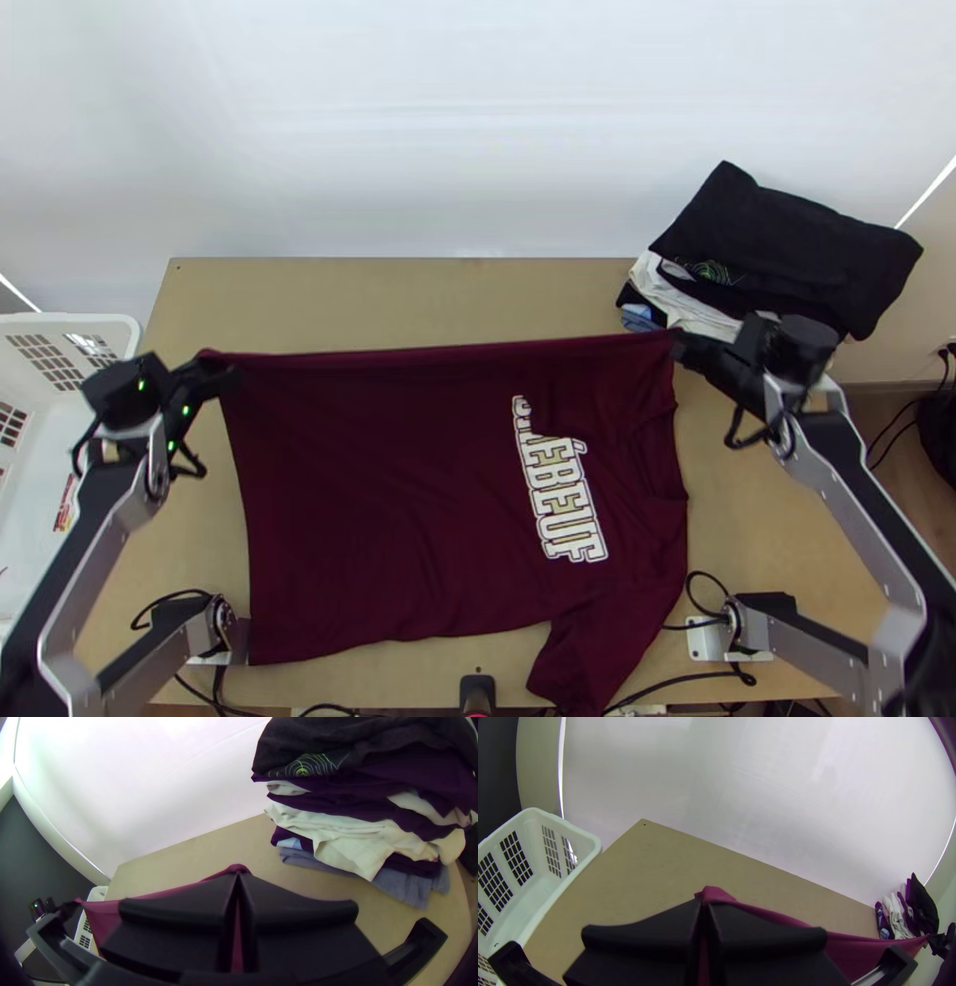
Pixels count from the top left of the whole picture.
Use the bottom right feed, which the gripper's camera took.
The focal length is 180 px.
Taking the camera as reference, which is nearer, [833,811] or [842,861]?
[833,811]

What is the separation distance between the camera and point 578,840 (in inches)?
13.50

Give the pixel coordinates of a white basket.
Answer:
(536, 842)

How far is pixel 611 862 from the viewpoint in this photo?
0.997 ft

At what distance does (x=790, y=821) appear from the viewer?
449 millimetres

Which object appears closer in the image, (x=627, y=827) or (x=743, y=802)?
(x=743, y=802)

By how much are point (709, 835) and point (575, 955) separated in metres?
0.438

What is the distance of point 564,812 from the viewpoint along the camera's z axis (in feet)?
1.689

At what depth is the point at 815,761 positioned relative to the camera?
350mm

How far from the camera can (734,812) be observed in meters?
0.463

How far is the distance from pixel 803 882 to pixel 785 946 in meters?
0.478

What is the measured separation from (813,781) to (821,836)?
0.165 meters

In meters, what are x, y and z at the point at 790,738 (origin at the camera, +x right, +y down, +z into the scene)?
(0.181, -0.272, 0.332)

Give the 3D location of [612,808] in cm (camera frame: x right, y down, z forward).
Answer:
(-33.8, -14.5, 49.1)

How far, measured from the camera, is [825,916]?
0.371 m

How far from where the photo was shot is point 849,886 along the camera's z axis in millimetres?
520

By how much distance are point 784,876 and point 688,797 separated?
0.337 meters

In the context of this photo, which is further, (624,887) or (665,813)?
(665,813)
